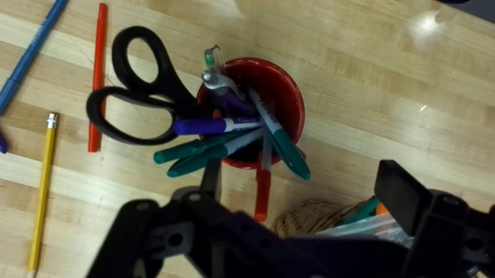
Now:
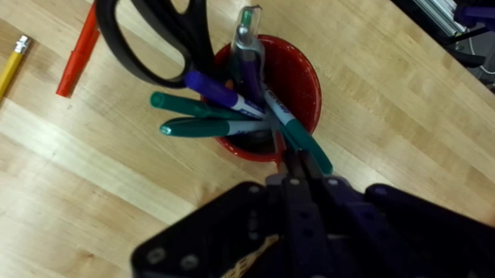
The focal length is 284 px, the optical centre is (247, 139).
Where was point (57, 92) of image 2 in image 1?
[89, 149]
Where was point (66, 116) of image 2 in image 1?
[101, 166]
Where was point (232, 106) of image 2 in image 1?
[224, 130]
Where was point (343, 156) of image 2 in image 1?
[349, 133]
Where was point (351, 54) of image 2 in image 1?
[332, 35]
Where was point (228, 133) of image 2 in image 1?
[227, 153]
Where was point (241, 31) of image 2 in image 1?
[205, 78]
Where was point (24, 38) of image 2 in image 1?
[52, 115]
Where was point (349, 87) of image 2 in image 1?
[338, 67]
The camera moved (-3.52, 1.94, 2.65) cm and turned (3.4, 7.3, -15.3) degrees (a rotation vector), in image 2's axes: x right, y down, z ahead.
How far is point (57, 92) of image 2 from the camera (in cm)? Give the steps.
In image 1: (89, 149)
Lens distortion: small
Corrected for the turn = (89, 149) rotated by (-3.4, -7.3, 15.3) degrees = (39, 117)
Parallax in y = 117 - 92 = 25 px
Pixels from centre = 117 - 139 = -22 px
Depth = (focal length * move down - pixels from centre * move ahead) / parallax = (284 * 1.94 - (-22) * 2.65) / 25 = (550.96 - (-58.3)) / 25 = 609.26 / 25 = 24.4 cm
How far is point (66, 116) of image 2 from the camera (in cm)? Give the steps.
In image 1: (101, 166)
Lens distortion: small
Corrected for the turn = (101, 166) rotated by (-3.4, -7.3, 15.3) degrees = (47, 138)
Parallax in y = 138 - 116 = 22 px
Pixels from centre = 138 - 139 = -1 px
Depth = (focal length * move down - pixels from centre * move ahead) / parallax = (284 * 1.94 - (-1) * 2.65) / 22 = (550.96 - (-2.65)) / 22 = 553.61 / 22 = 25.2 cm
